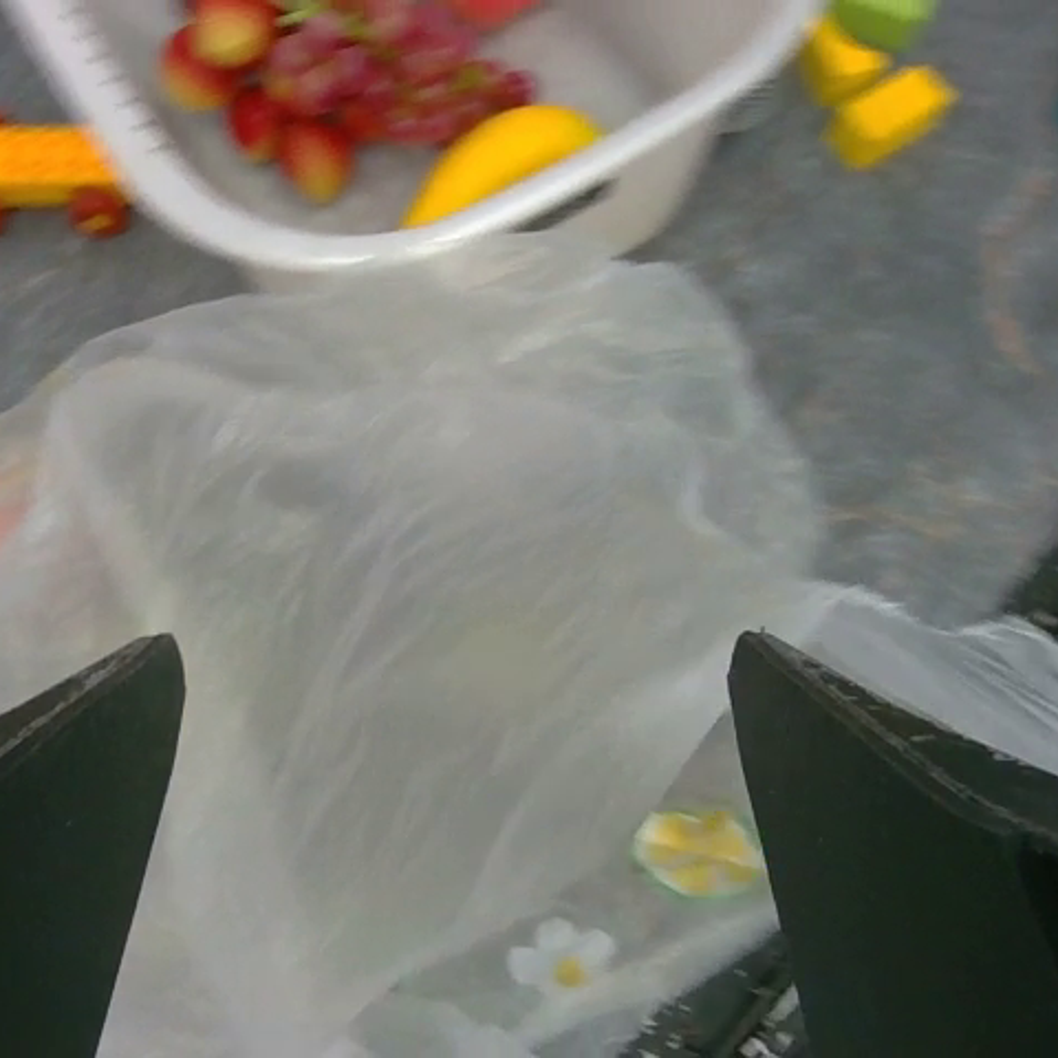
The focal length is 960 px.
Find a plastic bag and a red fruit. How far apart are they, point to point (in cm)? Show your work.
Plastic bag: at (992, 682), depth ≈ 41.6 cm
Red fruit: at (318, 153), depth ≈ 45.6 cm
Difference across the image ≈ 39.0 cm
Depth difference = 45.6 - 41.6 = 4.0 cm
Total distance = √(difference across the image² + depth difference²) = √(39.0² + 4.0²) = 39.2 cm
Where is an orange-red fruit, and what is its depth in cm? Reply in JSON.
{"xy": [228, 54], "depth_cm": 41.6}
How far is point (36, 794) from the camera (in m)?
0.10
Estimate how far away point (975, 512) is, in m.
0.45
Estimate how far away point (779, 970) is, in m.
0.40
